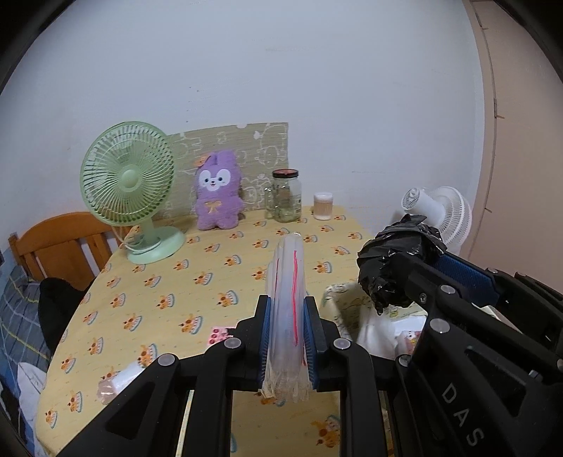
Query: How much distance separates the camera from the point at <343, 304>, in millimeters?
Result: 232 mm
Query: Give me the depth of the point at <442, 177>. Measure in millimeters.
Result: 767 mm
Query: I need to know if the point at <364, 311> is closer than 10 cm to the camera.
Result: no
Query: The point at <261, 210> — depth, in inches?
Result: 27.5 in
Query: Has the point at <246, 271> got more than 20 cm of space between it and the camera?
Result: yes
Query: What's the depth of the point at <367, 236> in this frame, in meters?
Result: 0.525 m
